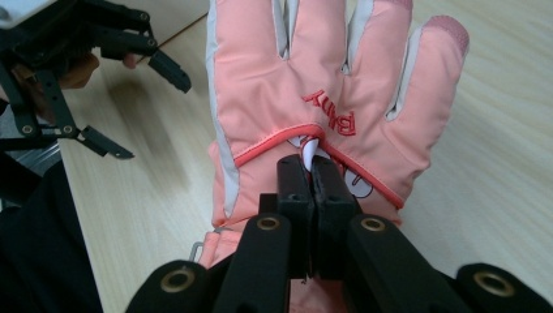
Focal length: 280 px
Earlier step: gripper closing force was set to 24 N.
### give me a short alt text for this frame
Black gripper over a pink glove

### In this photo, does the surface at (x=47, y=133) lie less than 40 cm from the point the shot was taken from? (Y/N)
Y

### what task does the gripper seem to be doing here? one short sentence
It seems to be gripping or handling a padded glove on a table.

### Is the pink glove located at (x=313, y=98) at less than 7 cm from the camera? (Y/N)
N

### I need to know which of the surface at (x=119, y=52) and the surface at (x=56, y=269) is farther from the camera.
Looks like the surface at (x=56, y=269).

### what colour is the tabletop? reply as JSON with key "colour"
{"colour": "light beige"}

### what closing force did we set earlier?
24 N

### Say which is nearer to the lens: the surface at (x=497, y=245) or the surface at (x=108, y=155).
The surface at (x=497, y=245) is the nearer one.

